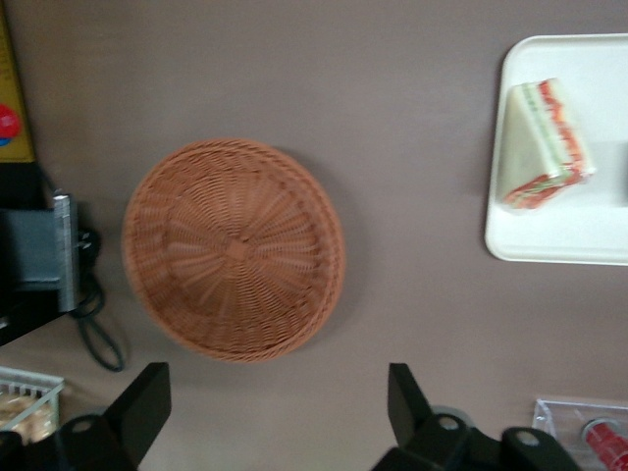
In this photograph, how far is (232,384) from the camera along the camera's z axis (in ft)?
1.921

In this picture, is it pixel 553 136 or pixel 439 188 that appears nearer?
pixel 553 136

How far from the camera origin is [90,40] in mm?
505

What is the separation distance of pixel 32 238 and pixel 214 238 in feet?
0.759

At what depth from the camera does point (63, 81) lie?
52.2 centimetres

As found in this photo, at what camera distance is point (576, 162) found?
36.5cm

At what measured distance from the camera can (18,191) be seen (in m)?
0.514

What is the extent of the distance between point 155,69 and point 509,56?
0.445 meters

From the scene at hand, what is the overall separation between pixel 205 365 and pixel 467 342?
0.388 m

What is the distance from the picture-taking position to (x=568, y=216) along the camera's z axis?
1.558 feet

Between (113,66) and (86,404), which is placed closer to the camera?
(113,66)

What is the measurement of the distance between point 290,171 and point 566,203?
13.59 inches

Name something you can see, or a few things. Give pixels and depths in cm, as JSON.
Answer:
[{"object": "tray", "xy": [559, 246], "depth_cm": 48.3}]

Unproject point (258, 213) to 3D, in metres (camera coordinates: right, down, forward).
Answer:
(-0.078, -0.036, 0.512)

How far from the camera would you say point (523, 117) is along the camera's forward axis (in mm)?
416

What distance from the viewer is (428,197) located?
1.618 feet

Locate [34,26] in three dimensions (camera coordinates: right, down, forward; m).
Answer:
(-0.378, -0.288, 0.511)

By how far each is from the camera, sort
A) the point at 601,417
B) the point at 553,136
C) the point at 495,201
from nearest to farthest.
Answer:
the point at 553,136 → the point at 495,201 → the point at 601,417
